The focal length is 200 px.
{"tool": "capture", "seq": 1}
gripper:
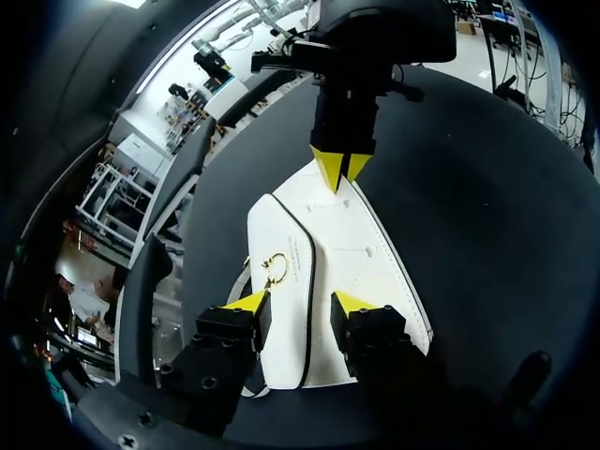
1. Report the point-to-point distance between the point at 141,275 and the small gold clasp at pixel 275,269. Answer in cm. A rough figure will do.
98 centimetres.
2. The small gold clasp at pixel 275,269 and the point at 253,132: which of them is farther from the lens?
The point at 253,132.
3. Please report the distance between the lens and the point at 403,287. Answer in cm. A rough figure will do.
10 centimetres.
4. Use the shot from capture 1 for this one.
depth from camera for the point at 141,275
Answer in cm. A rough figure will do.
73 centimetres.
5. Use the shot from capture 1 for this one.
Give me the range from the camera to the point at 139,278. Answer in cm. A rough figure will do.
74 centimetres.
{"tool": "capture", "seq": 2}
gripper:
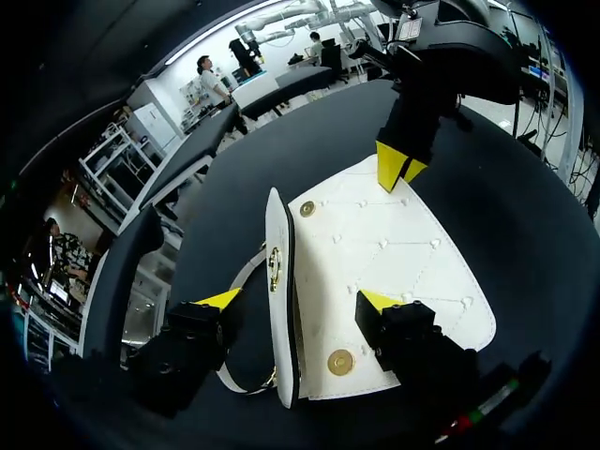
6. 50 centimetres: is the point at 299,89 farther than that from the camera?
Yes.
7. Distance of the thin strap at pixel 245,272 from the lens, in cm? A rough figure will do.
25 centimetres.
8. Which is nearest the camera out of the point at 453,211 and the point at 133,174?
The point at 453,211.
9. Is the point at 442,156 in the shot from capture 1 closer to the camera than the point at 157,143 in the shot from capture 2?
Yes.
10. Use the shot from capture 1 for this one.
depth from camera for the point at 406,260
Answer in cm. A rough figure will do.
16 centimetres.
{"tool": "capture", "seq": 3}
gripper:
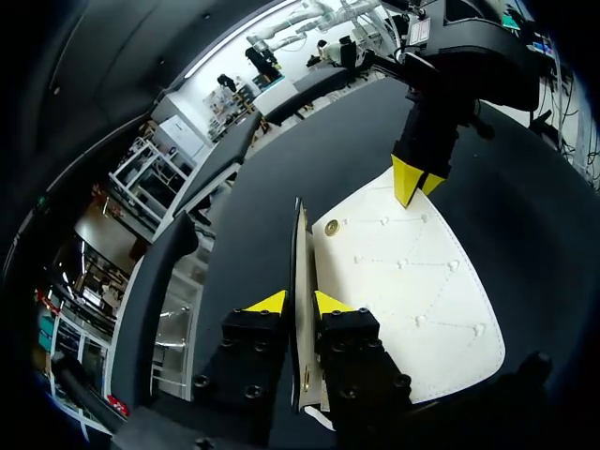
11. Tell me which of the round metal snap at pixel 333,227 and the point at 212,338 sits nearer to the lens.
The round metal snap at pixel 333,227.
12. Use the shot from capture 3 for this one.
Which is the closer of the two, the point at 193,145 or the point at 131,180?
The point at 131,180.
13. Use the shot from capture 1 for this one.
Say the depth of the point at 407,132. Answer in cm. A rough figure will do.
22 centimetres.
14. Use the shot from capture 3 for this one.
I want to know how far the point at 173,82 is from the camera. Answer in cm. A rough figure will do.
368 centimetres.
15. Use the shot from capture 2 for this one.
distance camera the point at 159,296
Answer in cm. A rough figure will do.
136 centimetres.
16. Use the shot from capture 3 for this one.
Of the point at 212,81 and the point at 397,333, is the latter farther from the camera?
No.
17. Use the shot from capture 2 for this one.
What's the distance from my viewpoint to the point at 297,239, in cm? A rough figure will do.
19 centimetres.
